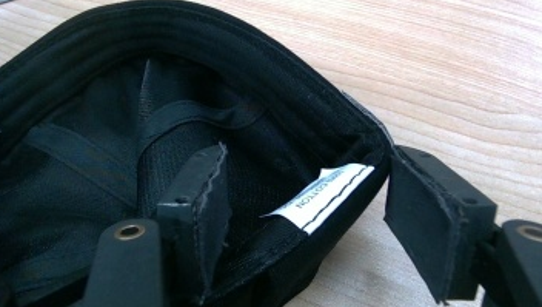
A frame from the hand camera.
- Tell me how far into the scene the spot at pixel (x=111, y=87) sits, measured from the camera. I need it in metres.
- 0.190 m.
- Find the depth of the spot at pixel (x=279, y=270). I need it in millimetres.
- 84 mm.
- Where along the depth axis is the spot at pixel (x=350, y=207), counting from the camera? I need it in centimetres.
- 9.3 cm.
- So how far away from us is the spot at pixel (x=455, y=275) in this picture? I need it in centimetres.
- 7.3 cm.
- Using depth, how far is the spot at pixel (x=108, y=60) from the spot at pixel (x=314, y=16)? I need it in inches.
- 5.1 in.
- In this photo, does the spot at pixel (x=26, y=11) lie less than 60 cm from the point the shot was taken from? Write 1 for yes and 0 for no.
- 1
